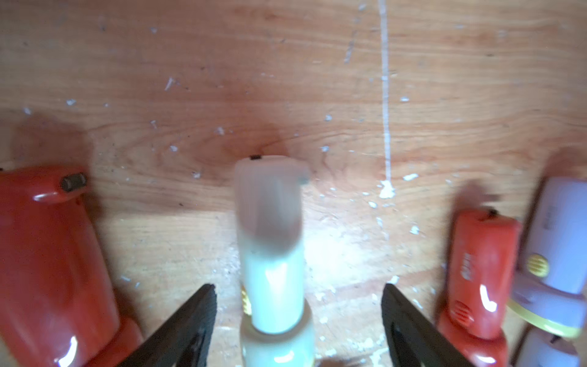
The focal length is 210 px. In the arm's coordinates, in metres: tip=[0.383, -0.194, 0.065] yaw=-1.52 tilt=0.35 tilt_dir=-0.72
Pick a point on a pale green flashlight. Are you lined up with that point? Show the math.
Pale green flashlight: pixel (269, 286)
Going straight down, the gripper lands at: (291, 275)
Offset right in the image ≈ -0.011 m
Offset up in the image ≈ -0.003 m
Image right, in the arm's axes = (cos(yaw), sin(yaw)) = (cos(-1.52), sin(-1.52)) = (0.051, -0.999)
Image up, in the arm's axes = (-sin(yaw), cos(yaw)) = (0.999, 0.051)
Move = offset right · image right + offset up · image up = -0.011 · (0.051, -0.999) + (-0.003) · (0.999, 0.051) = (-0.004, 0.011) m
Target = tip + move = (0.383, -0.194) + (-0.004, 0.011) = (0.379, -0.183) m
Length of the move = √((-0.004)² + 0.011²) = 0.012 m
Lined up (within 0.02 m)? 0.012 < 0.02, so yes
